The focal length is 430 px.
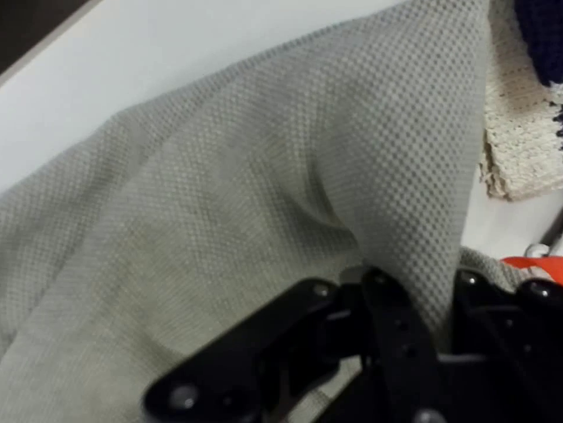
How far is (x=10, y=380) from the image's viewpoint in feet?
0.693

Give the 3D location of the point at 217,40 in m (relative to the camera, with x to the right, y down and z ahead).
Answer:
(-0.033, -0.089, 0.228)

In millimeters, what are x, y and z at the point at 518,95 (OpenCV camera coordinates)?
(183, -90, 319)

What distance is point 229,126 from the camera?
17.6cm

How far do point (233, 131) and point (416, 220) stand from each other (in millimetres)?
85

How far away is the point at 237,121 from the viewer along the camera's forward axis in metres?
0.174

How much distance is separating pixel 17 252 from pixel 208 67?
126 mm

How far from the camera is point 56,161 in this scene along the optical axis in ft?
0.671

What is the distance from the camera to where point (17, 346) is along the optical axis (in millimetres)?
209

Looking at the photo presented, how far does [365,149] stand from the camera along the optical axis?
0.424 feet

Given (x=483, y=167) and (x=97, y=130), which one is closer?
(x=97, y=130)

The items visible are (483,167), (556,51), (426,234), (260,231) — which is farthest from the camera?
(483,167)

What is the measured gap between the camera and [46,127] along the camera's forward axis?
7.95 inches

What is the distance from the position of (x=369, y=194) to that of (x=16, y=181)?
0.528ft

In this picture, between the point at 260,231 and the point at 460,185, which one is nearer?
the point at 460,185

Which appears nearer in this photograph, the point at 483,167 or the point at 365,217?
the point at 365,217

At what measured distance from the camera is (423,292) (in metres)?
0.125

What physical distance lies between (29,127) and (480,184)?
0.323 meters

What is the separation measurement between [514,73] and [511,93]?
0.017m

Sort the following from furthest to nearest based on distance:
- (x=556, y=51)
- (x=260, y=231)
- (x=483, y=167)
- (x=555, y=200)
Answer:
(x=555, y=200), (x=483, y=167), (x=556, y=51), (x=260, y=231)

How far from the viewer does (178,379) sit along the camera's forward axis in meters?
0.089

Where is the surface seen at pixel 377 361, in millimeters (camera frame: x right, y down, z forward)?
(20, 31, 88)

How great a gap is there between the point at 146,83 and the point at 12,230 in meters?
0.089
